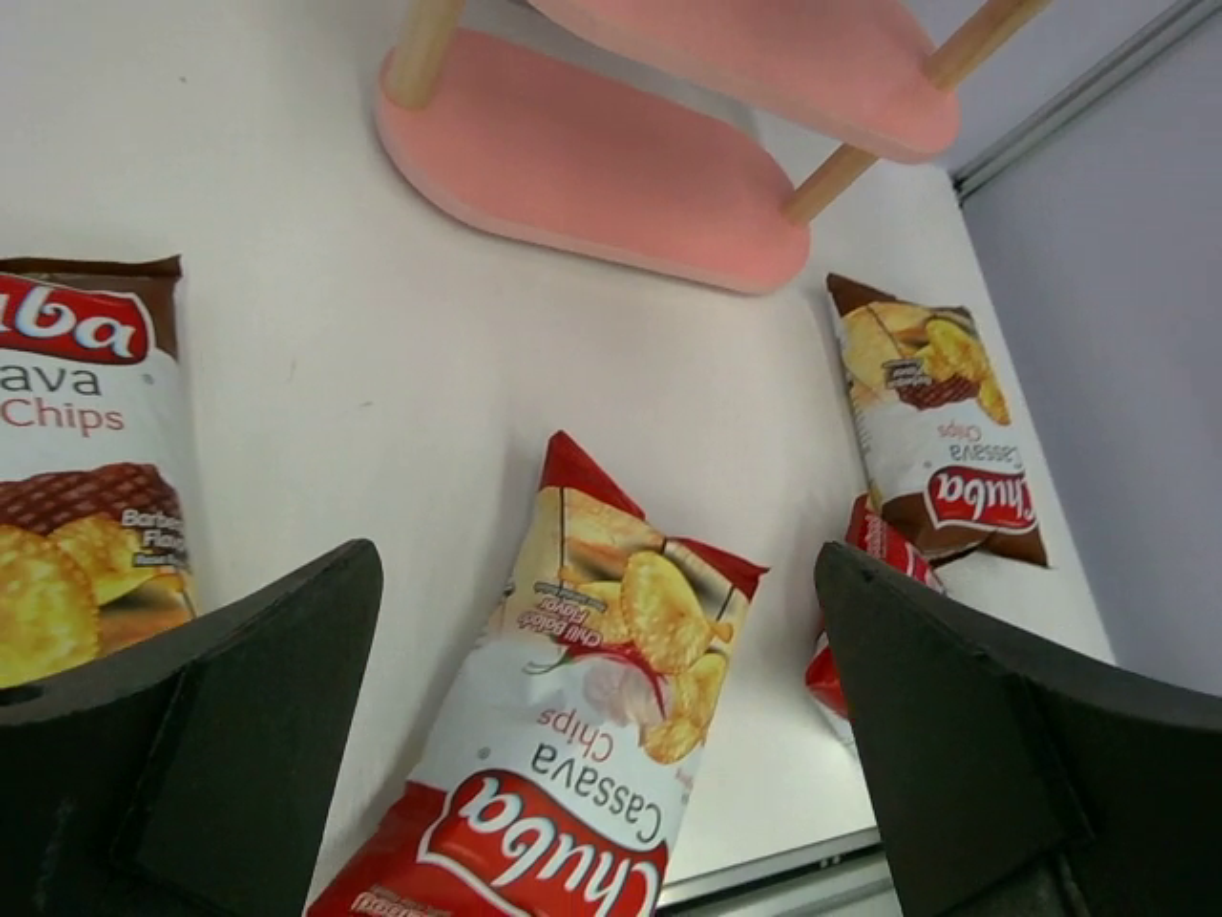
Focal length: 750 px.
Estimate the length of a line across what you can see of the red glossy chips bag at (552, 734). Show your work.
Real span ≈ 13.8 cm
Opposite edges: (454, 684), (685, 802)
Span in pixels = √((685 - 454)² + (802 - 684)²) = 259 px
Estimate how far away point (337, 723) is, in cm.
12.4
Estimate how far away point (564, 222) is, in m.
0.55
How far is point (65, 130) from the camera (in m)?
0.42
